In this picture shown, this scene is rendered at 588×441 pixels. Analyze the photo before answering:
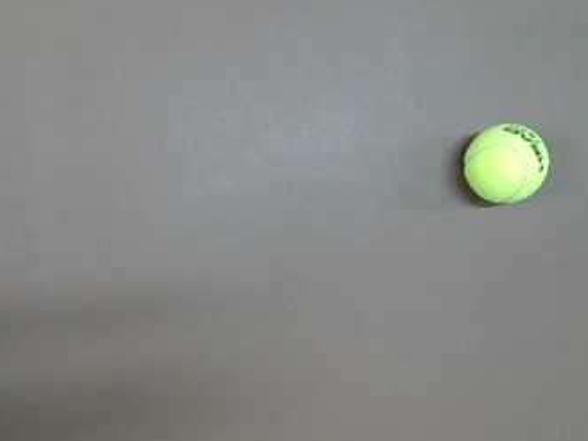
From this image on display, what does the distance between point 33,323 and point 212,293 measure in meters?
0.167

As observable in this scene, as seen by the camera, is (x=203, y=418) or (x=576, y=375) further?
(x=576, y=375)

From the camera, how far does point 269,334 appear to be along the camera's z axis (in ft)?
2.078

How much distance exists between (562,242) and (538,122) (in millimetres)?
110

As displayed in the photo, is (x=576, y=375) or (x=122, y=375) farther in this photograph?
(x=576, y=375)

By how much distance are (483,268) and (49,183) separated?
0.399 m

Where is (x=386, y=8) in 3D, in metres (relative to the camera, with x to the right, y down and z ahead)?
(0.077, -0.183, 0.635)

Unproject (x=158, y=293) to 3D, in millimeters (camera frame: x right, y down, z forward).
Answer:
(-123, 66, 619)

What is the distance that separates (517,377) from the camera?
0.664 m

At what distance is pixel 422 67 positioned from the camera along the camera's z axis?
0.641 metres

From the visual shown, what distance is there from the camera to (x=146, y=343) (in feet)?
2.031

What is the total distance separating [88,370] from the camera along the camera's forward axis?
613 millimetres

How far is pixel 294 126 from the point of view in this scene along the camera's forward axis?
0.629 m

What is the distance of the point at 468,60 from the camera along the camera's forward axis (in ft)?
2.120

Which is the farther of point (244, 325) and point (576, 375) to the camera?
point (576, 375)

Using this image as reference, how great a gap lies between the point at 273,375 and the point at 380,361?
0.328 ft

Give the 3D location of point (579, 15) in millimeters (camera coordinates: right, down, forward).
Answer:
(245, -176, 657)

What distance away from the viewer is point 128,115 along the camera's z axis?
24.03 inches

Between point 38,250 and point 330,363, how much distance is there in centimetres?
28.6

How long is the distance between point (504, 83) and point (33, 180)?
0.426 metres

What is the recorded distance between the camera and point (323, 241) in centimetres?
63.6
